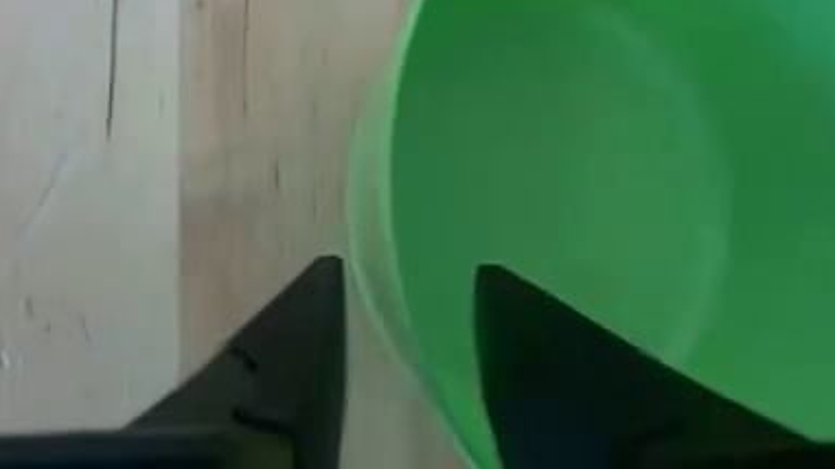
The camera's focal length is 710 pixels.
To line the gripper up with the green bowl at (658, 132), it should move 5.9 cm right and 0.8 cm up.
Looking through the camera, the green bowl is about 16.1 cm away.
